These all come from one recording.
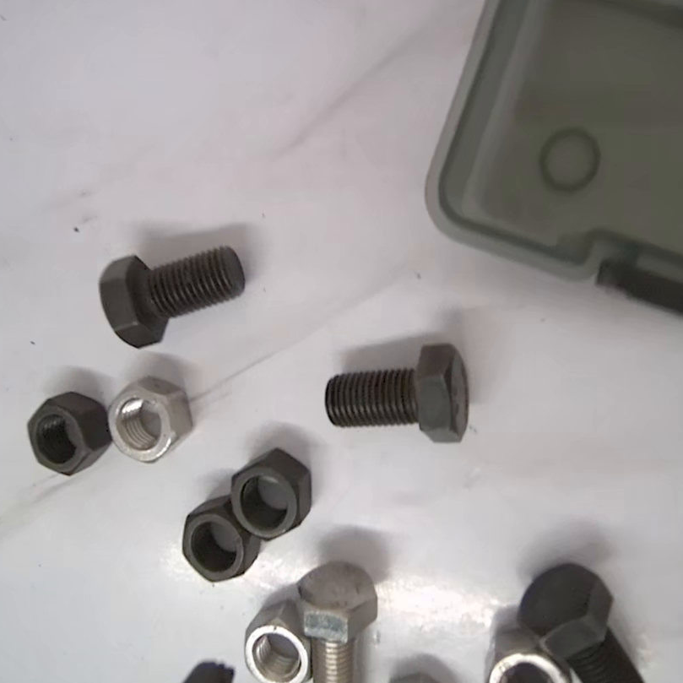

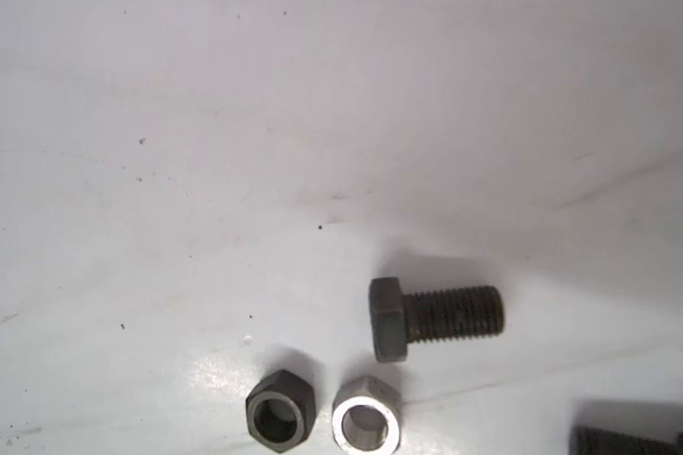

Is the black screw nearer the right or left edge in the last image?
right
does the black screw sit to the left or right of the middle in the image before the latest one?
right
